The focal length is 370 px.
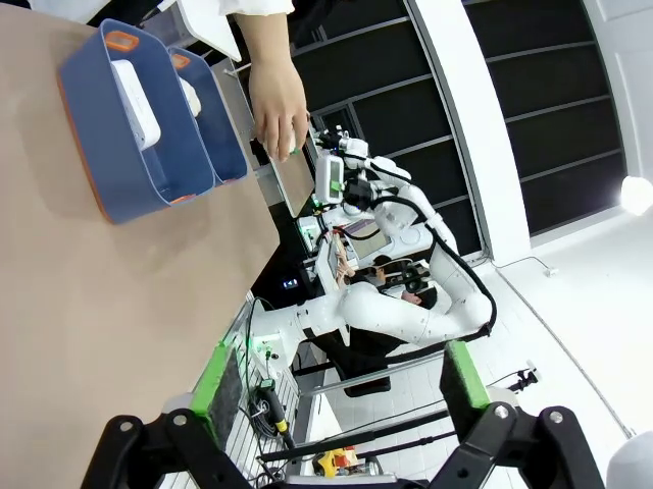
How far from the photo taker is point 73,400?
282 mm

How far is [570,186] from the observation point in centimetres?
389.9

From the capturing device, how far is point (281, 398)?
1.116 meters

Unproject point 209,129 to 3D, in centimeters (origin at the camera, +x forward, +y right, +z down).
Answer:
(74.7, -25.1, -26.0)

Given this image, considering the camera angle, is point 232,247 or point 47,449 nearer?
point 47,449

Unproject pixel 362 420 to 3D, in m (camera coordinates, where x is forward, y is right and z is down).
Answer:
(2.785, 0.300, 1.382)

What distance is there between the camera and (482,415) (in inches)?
3.86

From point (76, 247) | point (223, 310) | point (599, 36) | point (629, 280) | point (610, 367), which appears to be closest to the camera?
point (76, 247)

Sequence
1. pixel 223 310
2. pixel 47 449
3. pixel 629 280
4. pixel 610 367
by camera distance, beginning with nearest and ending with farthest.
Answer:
pixel 47 449 < pixel 223 310 < pixel 610 367 < pixel 629 280

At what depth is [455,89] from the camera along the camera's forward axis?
3745 mm

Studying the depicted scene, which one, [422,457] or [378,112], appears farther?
[378,112]

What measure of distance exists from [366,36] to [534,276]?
3.387m

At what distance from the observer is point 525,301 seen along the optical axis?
3.325 m

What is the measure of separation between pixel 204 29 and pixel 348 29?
11.281ft

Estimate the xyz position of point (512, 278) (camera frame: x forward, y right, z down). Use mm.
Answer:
(3841, 2123, 325)

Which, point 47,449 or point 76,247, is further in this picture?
point 76,247

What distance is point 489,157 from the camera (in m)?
3.936

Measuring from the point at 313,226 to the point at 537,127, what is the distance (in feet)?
10.775

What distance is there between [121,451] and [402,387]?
320.2 centimetres

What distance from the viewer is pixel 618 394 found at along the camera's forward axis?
1.871 metres

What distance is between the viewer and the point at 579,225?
396.3cm

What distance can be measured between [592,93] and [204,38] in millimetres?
4625

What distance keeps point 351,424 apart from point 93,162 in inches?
113.41
